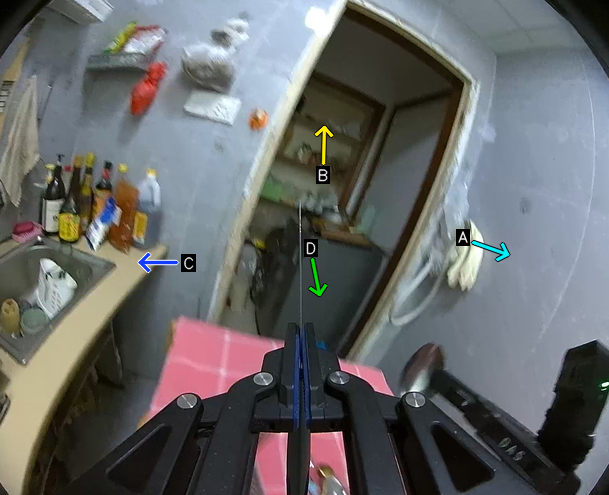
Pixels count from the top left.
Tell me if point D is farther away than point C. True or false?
True.
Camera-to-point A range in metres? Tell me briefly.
The estimated depth of point A from the camera is 0.6 metres.
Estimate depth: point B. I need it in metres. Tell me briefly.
Point B appears at a camera distance of 1.9 metres.
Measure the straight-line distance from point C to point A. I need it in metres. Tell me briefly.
Point A lies at a distance from point C of about 1.2 metres.
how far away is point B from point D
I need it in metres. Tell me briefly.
The straight-line distance between point D and point B is 1.4 metres.
